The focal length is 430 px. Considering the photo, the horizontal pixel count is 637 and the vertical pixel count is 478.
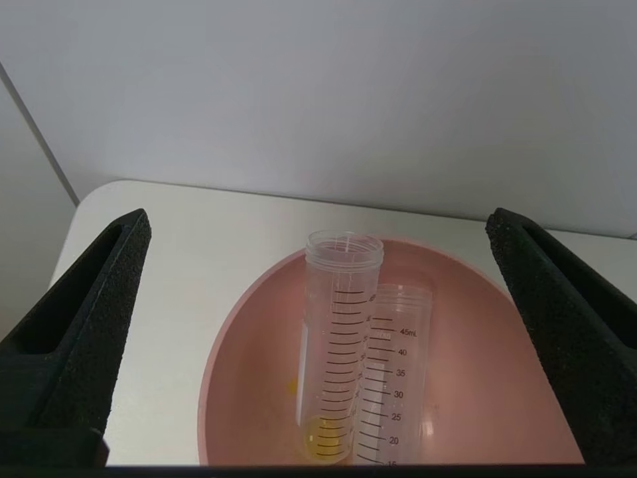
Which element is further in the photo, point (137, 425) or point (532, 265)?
point (137, 425)

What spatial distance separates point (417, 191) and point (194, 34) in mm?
166

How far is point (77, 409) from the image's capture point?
73mm

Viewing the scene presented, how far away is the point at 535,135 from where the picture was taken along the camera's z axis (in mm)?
233

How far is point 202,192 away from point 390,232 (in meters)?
0.128

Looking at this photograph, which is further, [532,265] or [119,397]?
[119,397]

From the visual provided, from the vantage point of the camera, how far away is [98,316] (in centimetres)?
8.3

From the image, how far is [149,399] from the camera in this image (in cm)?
21.8

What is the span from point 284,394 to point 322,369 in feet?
0.111

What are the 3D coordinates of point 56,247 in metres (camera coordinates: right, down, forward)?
(-0.234, 0.008, 0.363)

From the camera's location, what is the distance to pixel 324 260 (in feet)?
0.638

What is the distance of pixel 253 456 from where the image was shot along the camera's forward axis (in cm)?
19.3

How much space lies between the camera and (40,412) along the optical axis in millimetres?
61

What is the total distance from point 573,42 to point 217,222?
20.3 centimetres

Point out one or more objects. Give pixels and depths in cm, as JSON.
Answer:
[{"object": "pink bowl", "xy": [463, 398], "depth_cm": 21.9}]

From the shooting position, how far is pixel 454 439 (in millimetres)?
216

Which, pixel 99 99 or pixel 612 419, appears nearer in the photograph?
pixel 612 419

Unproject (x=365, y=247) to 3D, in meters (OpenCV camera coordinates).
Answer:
(0.021, 0.004, 0.198)
